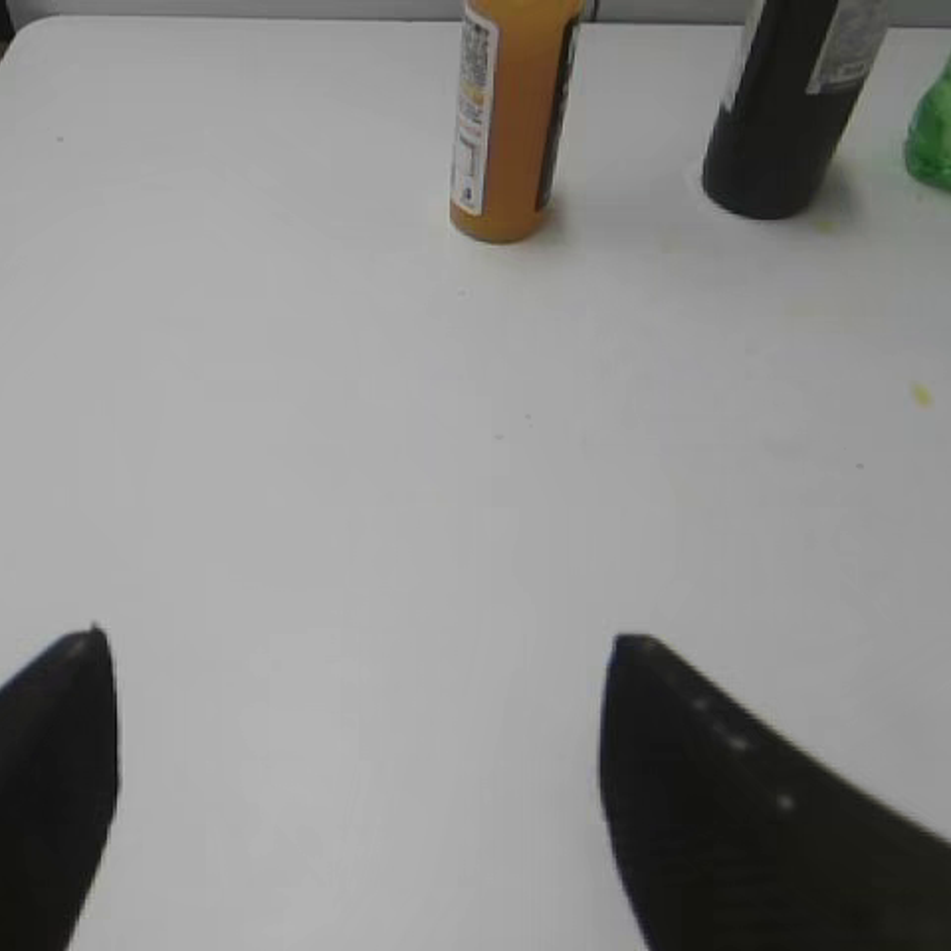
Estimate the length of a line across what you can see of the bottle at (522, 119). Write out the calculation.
True span ≈ 4.6 cm
Opposite edges: (459, 112), (559, 124)
Apparent span = √((559 − 459)² + (124 − 112)²) = 101 px
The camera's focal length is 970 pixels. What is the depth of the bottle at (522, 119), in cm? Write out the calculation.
Depth = focal length × true span / apparent span = 970 × 4.6 / 101 = 44.2 cm
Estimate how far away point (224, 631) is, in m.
0.356
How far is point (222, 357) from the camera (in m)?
0.444
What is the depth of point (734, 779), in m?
0.084
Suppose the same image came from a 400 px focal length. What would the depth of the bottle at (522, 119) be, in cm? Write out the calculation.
Depth = focal length × true span / apparent span = 400 × 4.6 / 101 = 18.2 cm
